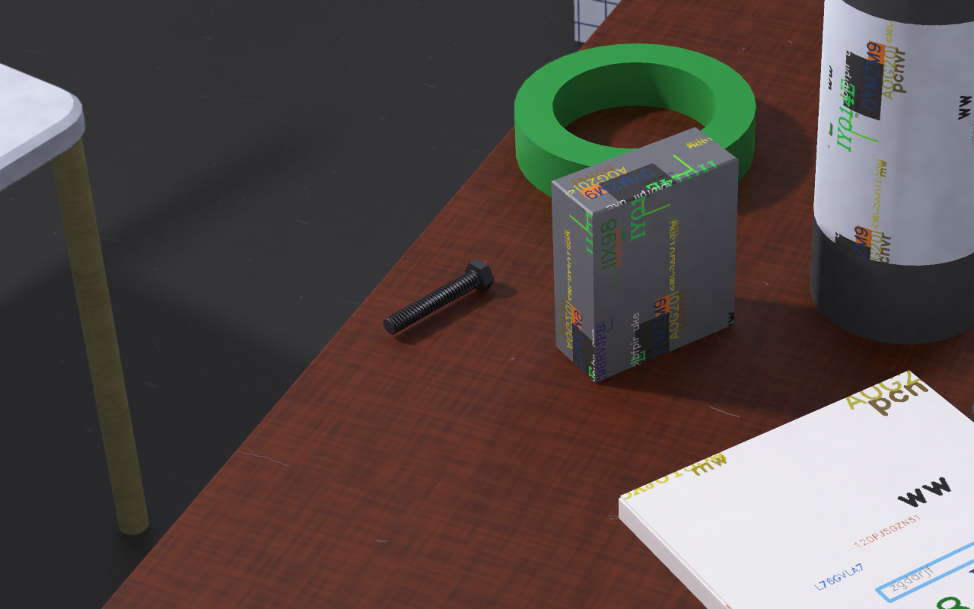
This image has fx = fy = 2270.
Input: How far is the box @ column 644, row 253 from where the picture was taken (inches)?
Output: 35.4 inches.
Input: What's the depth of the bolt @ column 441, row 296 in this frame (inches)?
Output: 37.8 inches.
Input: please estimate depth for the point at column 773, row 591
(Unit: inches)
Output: 31.7 inches.
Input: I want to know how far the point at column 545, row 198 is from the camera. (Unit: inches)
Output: 40.6 inches.
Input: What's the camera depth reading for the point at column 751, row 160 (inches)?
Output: 41.2 inches.
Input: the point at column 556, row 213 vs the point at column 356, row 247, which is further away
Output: The point at column 356, row 247.
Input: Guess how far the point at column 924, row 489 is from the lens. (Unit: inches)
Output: 33.3 inches.
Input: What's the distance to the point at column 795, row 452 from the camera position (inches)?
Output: 34.1 inches.
